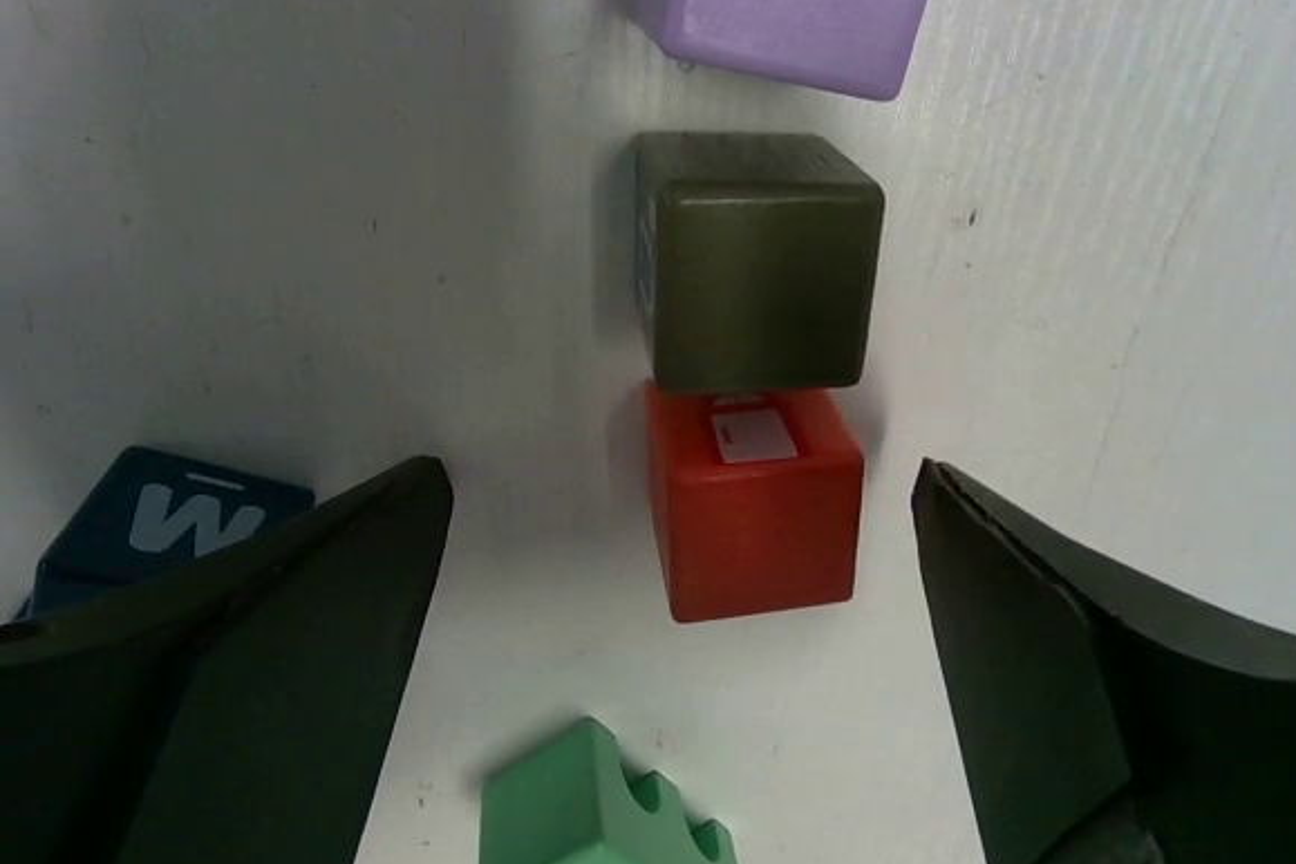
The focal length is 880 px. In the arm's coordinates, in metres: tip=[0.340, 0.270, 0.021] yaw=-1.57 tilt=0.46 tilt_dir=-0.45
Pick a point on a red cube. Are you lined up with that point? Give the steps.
Red cube: at (757, 475)
Going straight down, the gripper lands at: (679, 480)
Error right in the image ≈ 0.009 m
Error up in the image ≈ 0.013 m
Image right, in the arm's axes = (cos(yaw), sin(yaw)) = (cos(-1.57), sin(-1.57)) = (0.001, -1.000)
Image up, in the arm's axes = (-sin(yaw), cos(yaw)) = (1.000, 0.001)
Move = error right · image right + error up · image up = 0.009 · (0.001, -1.000) + 0.013 · (1.000, 0.001) = (0.013, -0.009) m
New position = tip + move = (0.340, 0.270) + (0.013, -0.009) = (0.353, 0.261) m
Distance to move = √(0.013² + (-0.009)²) = 0.016 m
Lined up (within 0.02 m)? 0.016 < 0.02, so yes
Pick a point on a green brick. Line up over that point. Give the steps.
Green brick: at (574, 838)
Going straight down, the gripper lands at: (679, 480)
Error right in the image ≈ -0.023 m
Error up in the image ≈ -0.069 m
Image right, in the arm's axes = (cos(yaw), sin(yaw)) = (cos(-1.57), sin(-1.57)) = (0.001, -1.000)
Image up, in the arm's axes = (-sin(yaw), cos(yaw)) = (1.000, 0.001)
Move = error right · image right + error up · image up = -0.023 · (0.001, -1.000) + (-0.069) · (1.000, 0.001) = (-0.069, 0.023) m
New position = tip + move = (0.340, 0.270) + (-0.069, 0.023) = (0.271, 0.293) m
Distance to move = √((-0.069)² + 0.023²) = 0.073 m
Already lined up (within 0.02 m)? 0.073 ≥ 0.02, so no
